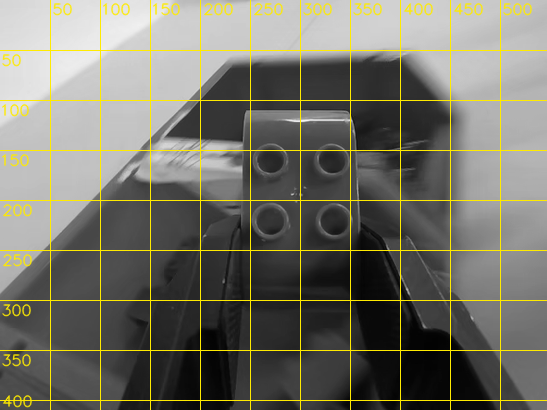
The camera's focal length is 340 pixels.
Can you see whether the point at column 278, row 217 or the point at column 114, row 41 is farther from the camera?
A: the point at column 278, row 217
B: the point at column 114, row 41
B
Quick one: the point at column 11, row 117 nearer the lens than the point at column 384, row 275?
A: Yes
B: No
B
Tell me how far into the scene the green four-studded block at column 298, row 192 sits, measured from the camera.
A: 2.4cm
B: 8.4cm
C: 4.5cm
B
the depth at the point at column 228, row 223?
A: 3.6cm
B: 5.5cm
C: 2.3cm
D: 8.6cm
D
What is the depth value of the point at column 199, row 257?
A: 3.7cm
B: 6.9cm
B
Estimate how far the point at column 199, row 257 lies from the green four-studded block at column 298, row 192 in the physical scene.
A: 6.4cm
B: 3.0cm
B
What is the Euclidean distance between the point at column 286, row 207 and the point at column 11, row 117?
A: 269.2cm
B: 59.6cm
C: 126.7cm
B
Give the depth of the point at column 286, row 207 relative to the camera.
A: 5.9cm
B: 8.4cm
B
